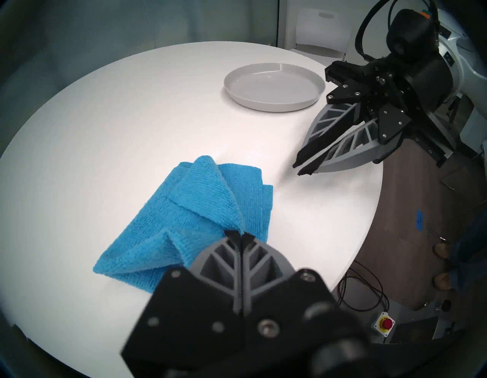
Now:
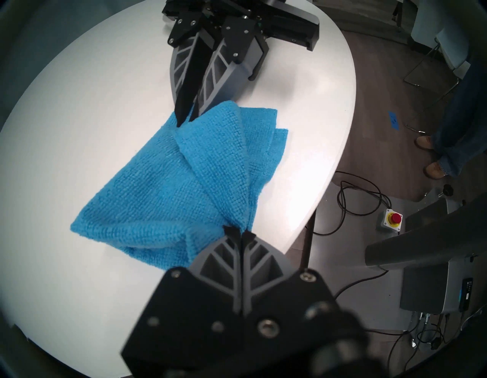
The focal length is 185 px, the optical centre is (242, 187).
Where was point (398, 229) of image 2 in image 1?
[385, 335]
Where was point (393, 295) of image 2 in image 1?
out of view
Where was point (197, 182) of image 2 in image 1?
hidden
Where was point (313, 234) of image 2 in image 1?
hidden
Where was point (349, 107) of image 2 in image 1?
[353, 246]
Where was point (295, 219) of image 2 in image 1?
hidden
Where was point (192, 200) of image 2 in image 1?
hidden
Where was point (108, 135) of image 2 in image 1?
[136, 182]
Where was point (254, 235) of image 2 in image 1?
on the gripper
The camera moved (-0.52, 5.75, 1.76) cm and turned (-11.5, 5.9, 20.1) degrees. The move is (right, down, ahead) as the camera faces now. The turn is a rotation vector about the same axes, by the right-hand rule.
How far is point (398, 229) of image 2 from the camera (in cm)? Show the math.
Same point in image 1: (385, 335)
Lens distortion: too large to triangulate
Depth ≈ 63.3 cm
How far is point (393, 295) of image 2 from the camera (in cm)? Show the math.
Same point in image 1: out of view, so can't triangulate
Depth ≈ 59.4 cm
